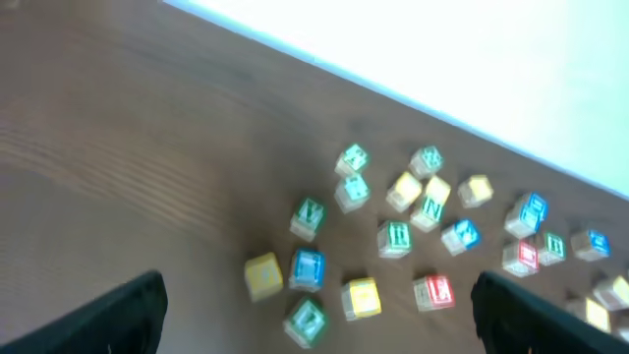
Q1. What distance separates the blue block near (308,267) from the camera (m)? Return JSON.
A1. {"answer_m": 0.331}

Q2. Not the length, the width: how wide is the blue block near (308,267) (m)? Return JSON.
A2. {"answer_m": 0.035}

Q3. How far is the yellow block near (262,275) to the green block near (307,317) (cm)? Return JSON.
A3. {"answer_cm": 5.9}

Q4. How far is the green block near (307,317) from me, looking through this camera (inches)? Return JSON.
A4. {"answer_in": 12.1}

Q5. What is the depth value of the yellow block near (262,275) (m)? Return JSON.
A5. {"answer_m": 0.317}

